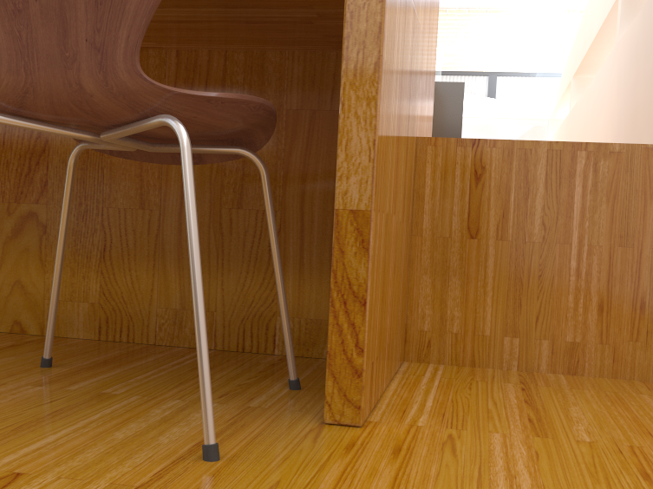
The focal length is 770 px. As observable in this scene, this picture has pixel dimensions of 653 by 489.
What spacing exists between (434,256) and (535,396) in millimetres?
343

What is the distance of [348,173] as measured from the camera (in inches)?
36.9

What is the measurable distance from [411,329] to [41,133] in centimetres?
81

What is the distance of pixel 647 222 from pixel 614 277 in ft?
0.37

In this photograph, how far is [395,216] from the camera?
3.80 ft

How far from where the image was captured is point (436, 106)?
3.88 metres

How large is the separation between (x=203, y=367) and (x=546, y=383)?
0.70 m

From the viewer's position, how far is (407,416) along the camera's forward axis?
1.01 m

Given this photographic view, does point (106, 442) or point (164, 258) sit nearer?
point (106, 442)

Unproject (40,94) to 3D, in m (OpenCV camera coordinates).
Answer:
(-0.32, -0.17, 0.87)

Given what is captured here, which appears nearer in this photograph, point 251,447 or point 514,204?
point 251,447

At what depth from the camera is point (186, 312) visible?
1.46 m

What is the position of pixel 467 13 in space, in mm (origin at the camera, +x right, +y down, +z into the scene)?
(1556, -2538, 8493)

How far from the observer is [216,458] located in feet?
2.58

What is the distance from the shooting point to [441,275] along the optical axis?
1402 mm

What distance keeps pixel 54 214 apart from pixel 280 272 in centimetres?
61

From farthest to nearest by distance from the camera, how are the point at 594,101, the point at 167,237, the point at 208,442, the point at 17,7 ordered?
the point at 594,101, the point at 167,237, the point at 17,7, the point at 208,442

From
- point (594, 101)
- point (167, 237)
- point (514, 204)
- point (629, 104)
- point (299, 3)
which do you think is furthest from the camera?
point (594, 101)

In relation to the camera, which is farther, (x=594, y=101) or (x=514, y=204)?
(x=594, y=101)

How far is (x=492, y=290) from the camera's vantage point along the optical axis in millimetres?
1384

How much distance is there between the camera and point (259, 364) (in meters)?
1.33

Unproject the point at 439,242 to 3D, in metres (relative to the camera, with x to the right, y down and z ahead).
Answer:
(0.21, 0.00, 1.40)

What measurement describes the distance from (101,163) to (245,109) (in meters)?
0.66
